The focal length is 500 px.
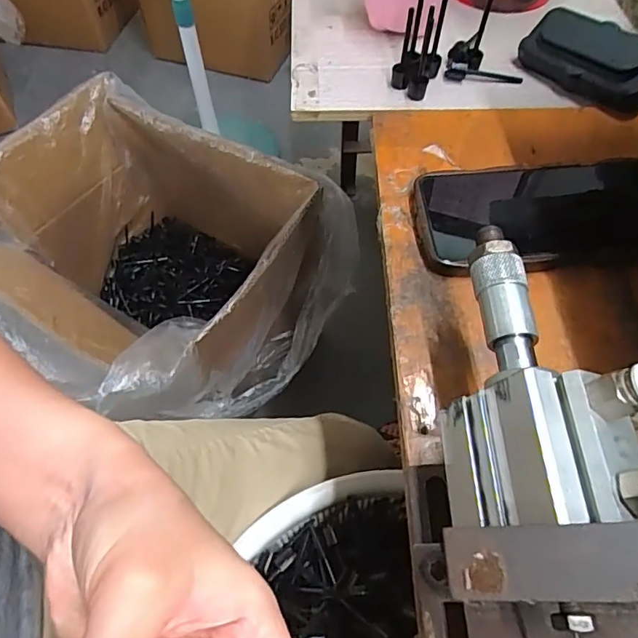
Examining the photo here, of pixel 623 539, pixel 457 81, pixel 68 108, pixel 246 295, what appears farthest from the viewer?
pixel 68 108

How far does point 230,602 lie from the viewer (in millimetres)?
172

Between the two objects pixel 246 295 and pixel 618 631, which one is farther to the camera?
pixel 246 295

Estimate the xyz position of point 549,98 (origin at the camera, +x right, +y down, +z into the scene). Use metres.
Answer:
(0.190, -0.182, 0.405)

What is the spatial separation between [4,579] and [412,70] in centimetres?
44.2

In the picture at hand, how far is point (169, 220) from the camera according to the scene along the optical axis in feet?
3.580

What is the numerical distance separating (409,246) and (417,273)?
0.022 m

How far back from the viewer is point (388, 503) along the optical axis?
442mm

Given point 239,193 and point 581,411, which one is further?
point 239,193

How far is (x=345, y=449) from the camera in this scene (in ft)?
1.629

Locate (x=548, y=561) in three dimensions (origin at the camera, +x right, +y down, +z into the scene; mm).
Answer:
(66, 69, 150)

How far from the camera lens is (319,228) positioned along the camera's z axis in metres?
0.718

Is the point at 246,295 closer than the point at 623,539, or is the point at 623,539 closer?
the point at 623,539

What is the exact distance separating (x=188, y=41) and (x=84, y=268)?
1.765ft

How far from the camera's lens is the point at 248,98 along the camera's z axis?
1417 mm

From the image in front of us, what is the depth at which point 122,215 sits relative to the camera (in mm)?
995

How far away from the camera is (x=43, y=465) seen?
0.209 metres

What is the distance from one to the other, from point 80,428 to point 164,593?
9.4 centimetres

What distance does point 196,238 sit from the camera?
105.4 centimetres

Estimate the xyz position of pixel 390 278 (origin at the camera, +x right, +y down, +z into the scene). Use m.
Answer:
(0.045, -0.026, 0.315)

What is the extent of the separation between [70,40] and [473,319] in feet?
6.052

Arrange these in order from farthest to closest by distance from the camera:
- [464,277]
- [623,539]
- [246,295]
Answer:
[246,295] > [464,277] > [623,539]

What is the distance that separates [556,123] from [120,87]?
29.53 inches
